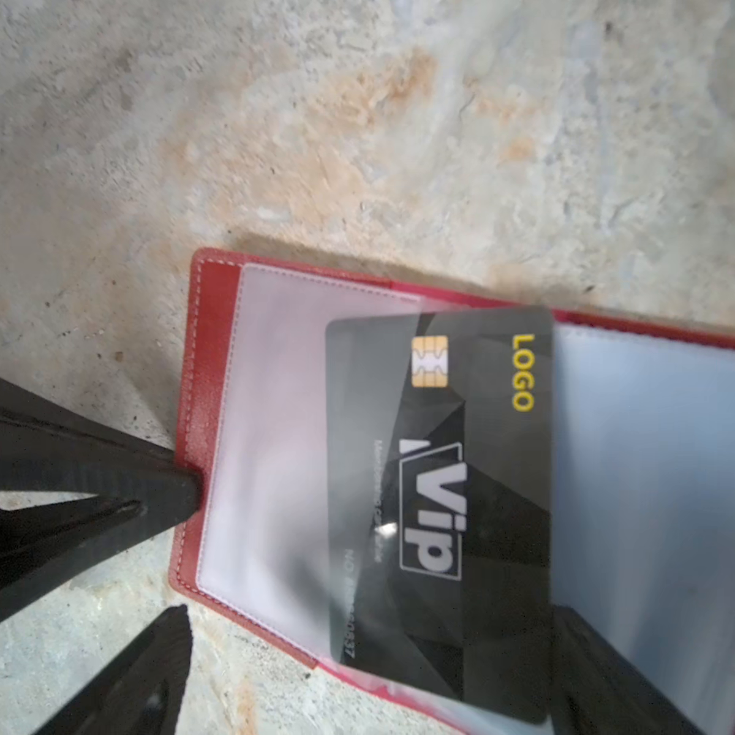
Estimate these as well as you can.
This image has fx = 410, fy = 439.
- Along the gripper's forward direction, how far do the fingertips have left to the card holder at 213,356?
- 0.052m.
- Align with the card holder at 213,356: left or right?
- Left.
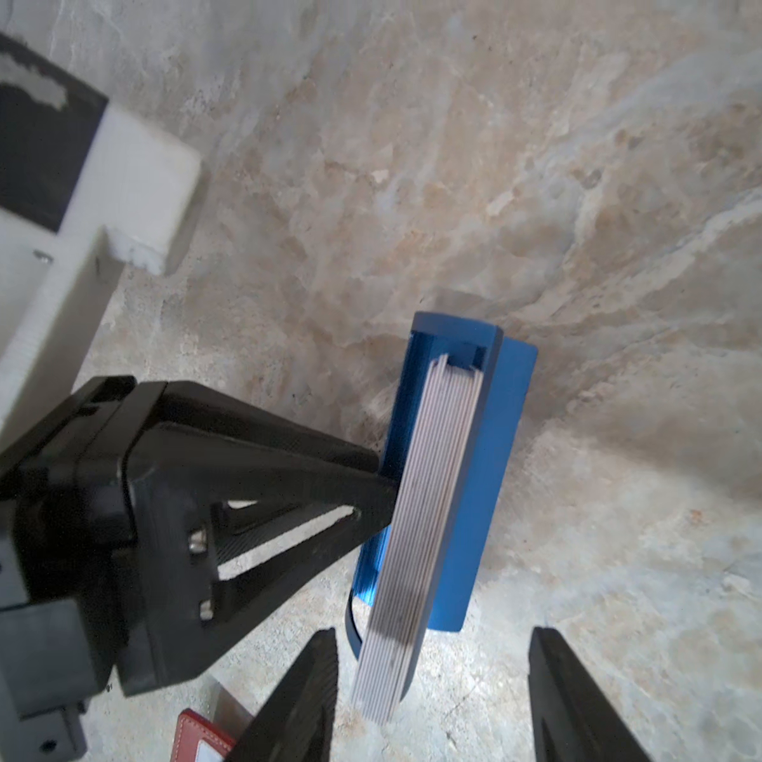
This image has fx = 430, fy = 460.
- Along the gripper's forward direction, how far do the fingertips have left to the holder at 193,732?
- 0.067m.
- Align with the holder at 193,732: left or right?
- Left.
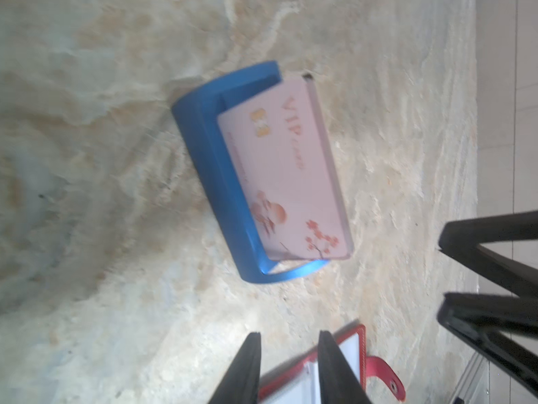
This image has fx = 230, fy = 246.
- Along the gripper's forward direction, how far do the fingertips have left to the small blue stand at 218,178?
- 0.061m.
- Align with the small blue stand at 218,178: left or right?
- Left.
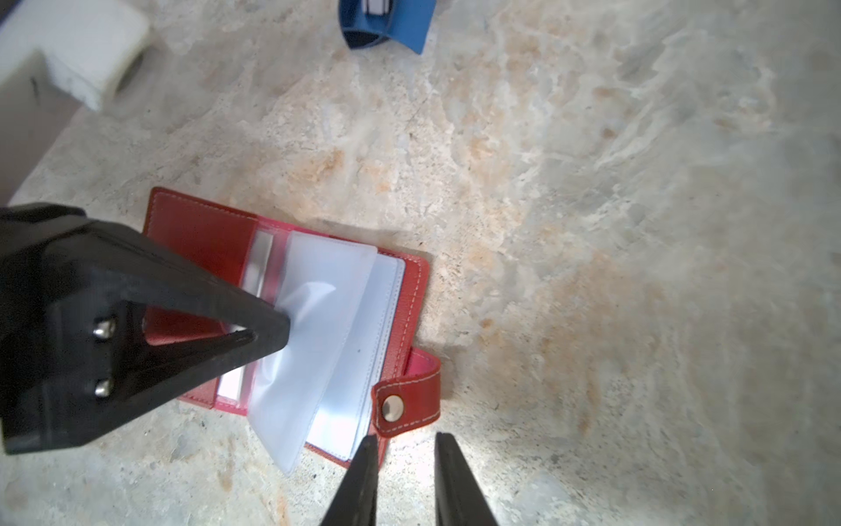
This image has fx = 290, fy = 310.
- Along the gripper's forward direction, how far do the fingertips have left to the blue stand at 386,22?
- 0.126m.
